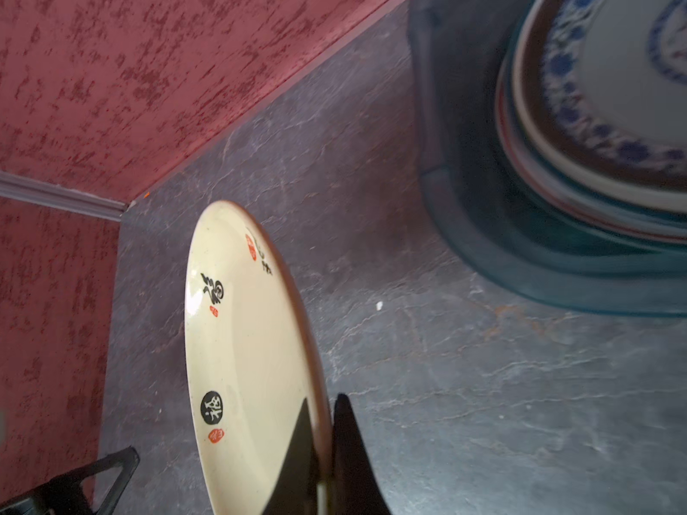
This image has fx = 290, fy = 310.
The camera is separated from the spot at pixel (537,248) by 8.3 in.
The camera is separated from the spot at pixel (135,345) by 20.7 in.
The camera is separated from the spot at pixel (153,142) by 19.5 in.
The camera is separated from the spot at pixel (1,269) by 20.2 in.
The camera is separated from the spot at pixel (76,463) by 22.0 in.
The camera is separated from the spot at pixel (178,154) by 21.1 in.
